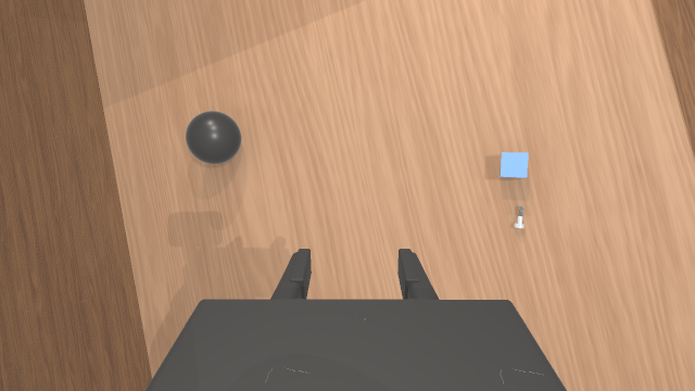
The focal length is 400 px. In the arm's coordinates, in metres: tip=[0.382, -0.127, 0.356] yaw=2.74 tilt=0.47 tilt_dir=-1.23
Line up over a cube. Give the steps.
Cube: at (514, 165)
Where the gripper would land: (438, 217)
Gap right in the image ≈ 0.076 m
Gap up in the image ≈ 0.054 m
Image right, in the arm's axes = (cos(yaw), sin(yaw)) = (cos(2.74), sin(2.74)) = (-0.920, 0.391)
Image up, in the arm's axes = (-sin(yaw), cos(yaw)) = (-0.391, -0.920)
Move = gap right · image right + gap up · image up = 0.076 · (-0.920, 0.391) + 0.054 · (-0.391, -0.920) = (-0.091, -0.020) m
Target = tip + move = (0.382, -0.127) + (-0.091, -0.020) = (0.291, -0.147) m
Distance to move = √((-0.091)² + (-0.020)²) = 0.093 m
Lined up before moving (within 0.02 m)? 0.093 ≥ 0.02, so no
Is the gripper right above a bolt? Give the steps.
Bolt: at (519, 219)
Where the gripper would land: (438, 217)
Gap right in the image ≈ 0.082 m
Gap up in the image ≈ -0.001 m
Image right, in the arm's axes = (cos(yaw), sin(yaw)) = (cos(2.74), sin(2.74)) = (-0.920, 0.391)
Image up, in the arm's axes = (-sin(yaw), cos(yaw)) = (-0.391, -0.920)
Move = gap right · image right + gap up · image up = 0.082 · (-0.920, 0.391) + (-0.001) · (-0.391, -0.920) = (-0.075, 0.033) m
Target = tip + move = (0.382, -0.127) + (-0.075, 0.033) = (0.307, -0.094) m
Distance to move = √((-0.075)² + 0.033²) = 0.082 m
Lined up (within 0.02 m)? 0.082 ≥ 0.02, so no
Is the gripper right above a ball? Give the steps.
Ball: at (213, 137)
Where the gripper would land: (438, 217)
Gap right in the image ≈ -0.254 m
Gap up in the image ≈ 0.092 m
Image right, in the arm's axes = (cos(yaw), sin(yaw)) = (cos(2.74), sin(2.74)) = (-0.920, 0.391)
Image up, in the arm's axes = (-sin(yaw), cos(yaw)) = (-0.391, -0.920)
Move = gap right · image right + gap up · image up = -0.254 · (-0.920, 0.391) + 0.092 · (-0.391, -0.920) = (0.198, -0.184) m
Target = tip + move = (0.382, -0.127) + (0.198, -0.184) = (0.580, -0.311) m
Distance to move = √(0.198² + (-0.184)²) = 0.270 m
Lined up (within 0.02 m)? 0.270 ≥ 0.02, so no
